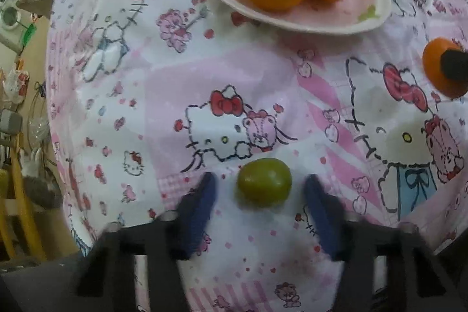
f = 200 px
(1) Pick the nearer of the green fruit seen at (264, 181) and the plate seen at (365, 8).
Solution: The green fruit.
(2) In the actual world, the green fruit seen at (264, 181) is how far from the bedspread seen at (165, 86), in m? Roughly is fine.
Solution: 0.10 m.
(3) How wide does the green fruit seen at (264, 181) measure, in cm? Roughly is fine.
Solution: 3 cm.
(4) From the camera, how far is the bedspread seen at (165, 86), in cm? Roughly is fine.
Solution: 14 cm.
